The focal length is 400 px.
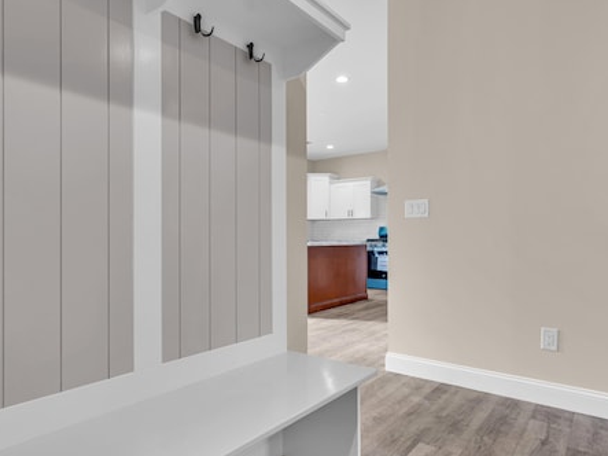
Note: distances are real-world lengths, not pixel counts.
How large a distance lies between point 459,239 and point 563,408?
107 cm

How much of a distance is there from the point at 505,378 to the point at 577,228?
0.93m

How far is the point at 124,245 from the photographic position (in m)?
1.08

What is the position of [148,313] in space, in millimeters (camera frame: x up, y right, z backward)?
(-249, -448, -1133)

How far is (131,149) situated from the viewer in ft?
3.63

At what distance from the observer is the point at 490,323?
94.2 inches

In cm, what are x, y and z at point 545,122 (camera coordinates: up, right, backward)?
(58, 134, -226)

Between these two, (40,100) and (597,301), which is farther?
(597,301)

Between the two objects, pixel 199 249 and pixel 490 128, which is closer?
pixel 199 249

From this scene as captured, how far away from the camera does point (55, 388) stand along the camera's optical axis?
3.01ft

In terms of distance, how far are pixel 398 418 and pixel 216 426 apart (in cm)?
136

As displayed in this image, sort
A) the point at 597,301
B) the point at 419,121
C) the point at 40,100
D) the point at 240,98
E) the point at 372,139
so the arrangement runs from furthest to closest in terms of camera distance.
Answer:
the point at 372,139
the point at 419,121
the point at 597,301
the point at 240,98
the point at 40,100

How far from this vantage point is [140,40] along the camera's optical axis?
1131 millimetres

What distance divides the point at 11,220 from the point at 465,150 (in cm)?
238

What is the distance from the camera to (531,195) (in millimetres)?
2291

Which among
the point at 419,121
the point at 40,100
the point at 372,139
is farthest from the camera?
the point at 372,139

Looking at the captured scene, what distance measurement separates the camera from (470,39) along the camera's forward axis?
255 centimetres

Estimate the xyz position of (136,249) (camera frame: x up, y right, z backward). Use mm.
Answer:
(-62, -470, -1109)

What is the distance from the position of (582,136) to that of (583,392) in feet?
4.42

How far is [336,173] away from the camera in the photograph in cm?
882

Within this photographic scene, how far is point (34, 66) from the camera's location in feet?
3.03

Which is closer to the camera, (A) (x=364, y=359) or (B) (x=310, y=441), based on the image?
(B) (x=310, y=441)

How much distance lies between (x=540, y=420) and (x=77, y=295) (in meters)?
2.18
